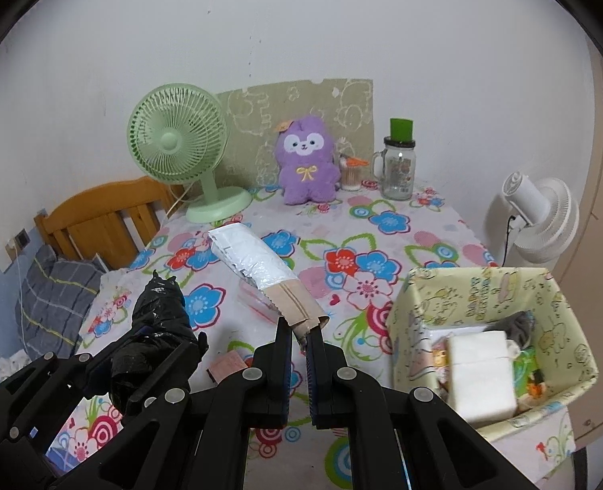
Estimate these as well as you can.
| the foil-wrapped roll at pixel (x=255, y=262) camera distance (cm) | 12.9 |
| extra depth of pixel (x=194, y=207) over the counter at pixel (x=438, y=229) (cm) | 13.8 |
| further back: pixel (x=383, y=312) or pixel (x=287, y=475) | pixel (x=383, y=312) |
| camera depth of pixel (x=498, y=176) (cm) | 59.6 |
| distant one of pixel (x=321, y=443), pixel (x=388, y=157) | pixel (x=388, y=157) |
